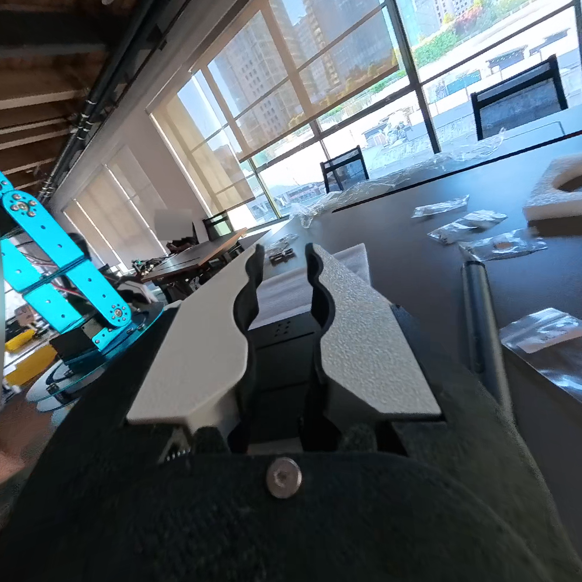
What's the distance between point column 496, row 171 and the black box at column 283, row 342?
0.375 metres
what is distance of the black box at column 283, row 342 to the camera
0.267 metres
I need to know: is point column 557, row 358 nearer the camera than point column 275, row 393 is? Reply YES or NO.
YES
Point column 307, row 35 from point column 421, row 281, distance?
3.949 metres
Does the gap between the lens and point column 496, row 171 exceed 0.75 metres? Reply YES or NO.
NO
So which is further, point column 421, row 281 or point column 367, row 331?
point column 421, row 281
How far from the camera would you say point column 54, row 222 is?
0.229 metres
